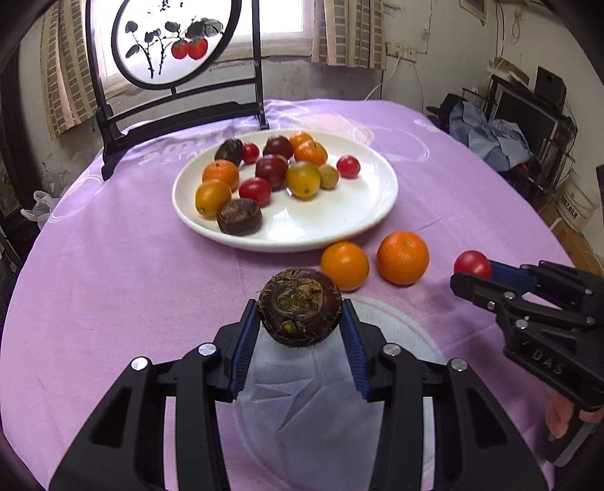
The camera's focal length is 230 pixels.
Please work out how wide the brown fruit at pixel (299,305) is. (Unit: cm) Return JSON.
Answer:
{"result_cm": 4.2}
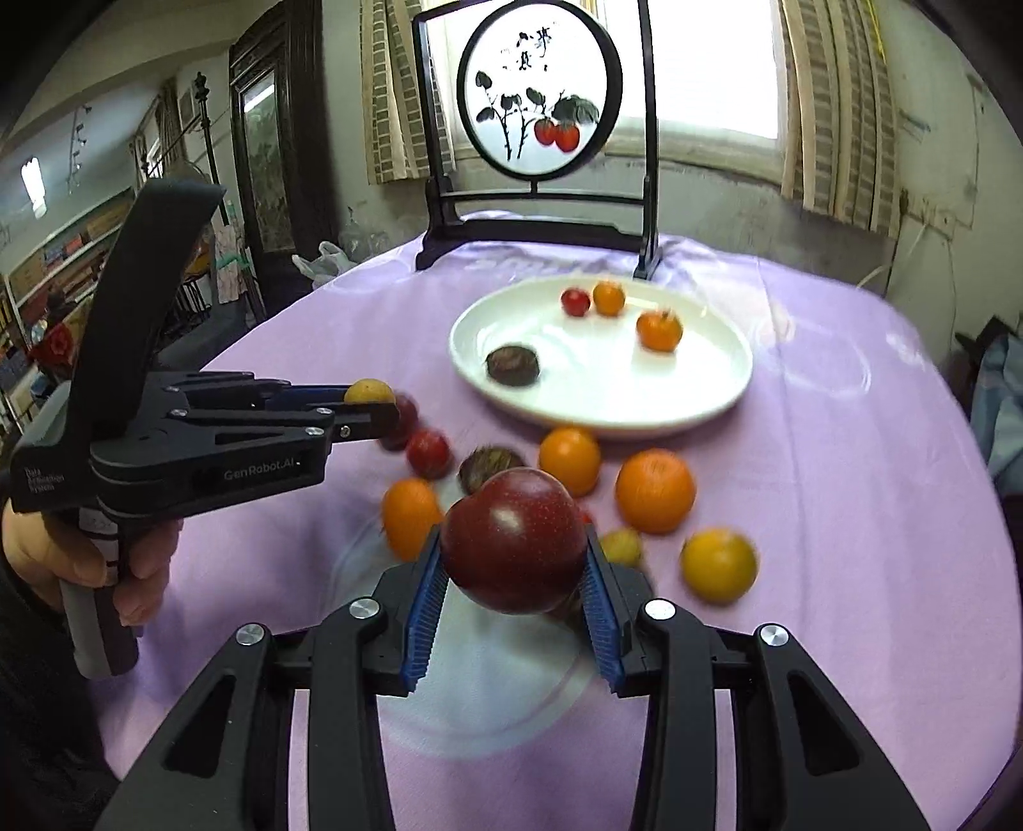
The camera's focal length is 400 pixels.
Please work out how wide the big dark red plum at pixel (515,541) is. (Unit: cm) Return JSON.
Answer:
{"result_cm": 3.9}
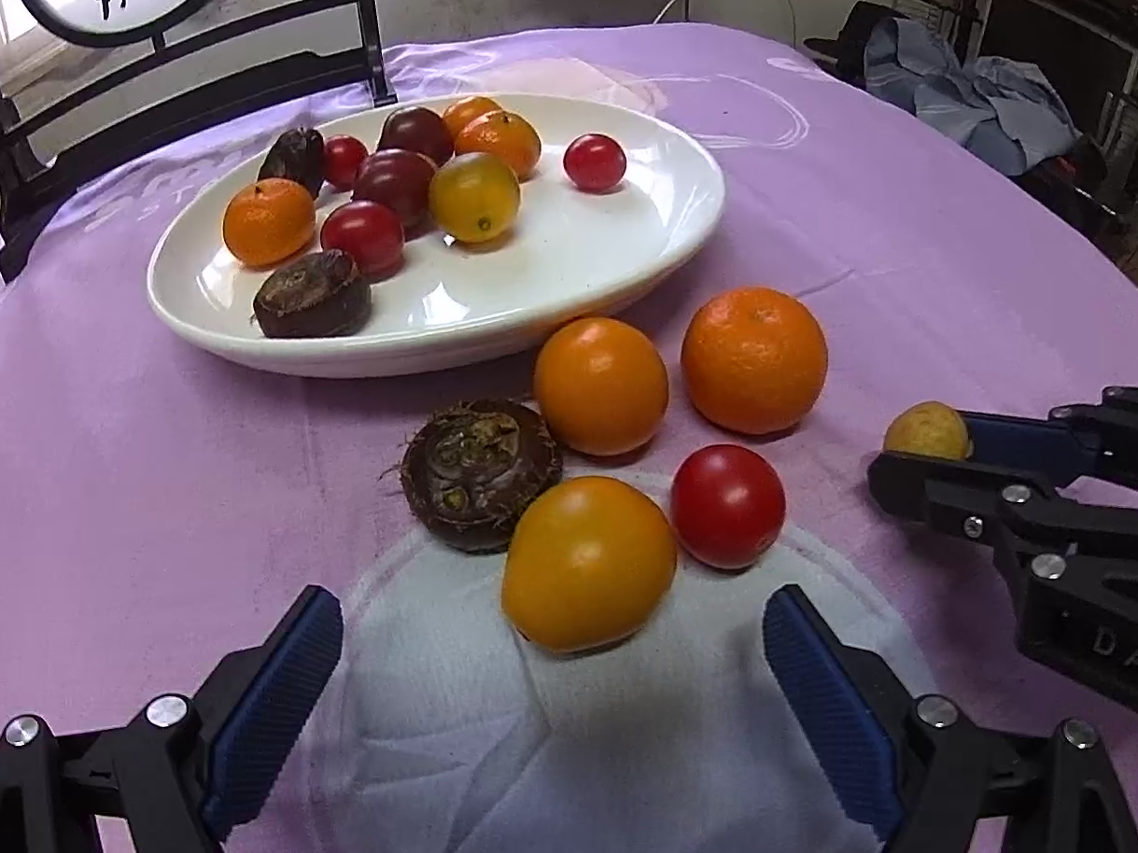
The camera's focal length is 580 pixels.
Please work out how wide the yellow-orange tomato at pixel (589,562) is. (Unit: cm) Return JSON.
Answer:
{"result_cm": 3.5}
